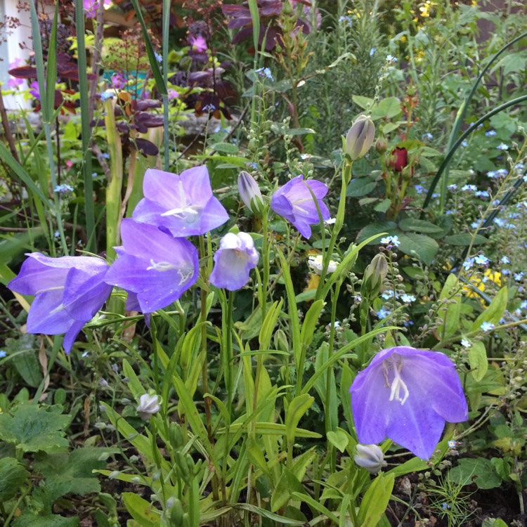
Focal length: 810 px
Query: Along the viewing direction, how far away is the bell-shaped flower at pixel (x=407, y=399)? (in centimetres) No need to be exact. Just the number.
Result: 33
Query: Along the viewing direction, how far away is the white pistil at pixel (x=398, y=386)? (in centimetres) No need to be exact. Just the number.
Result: 32
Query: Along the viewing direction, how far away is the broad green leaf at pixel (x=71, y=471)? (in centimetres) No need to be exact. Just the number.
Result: 43
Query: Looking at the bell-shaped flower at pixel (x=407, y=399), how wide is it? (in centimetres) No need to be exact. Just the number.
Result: 4
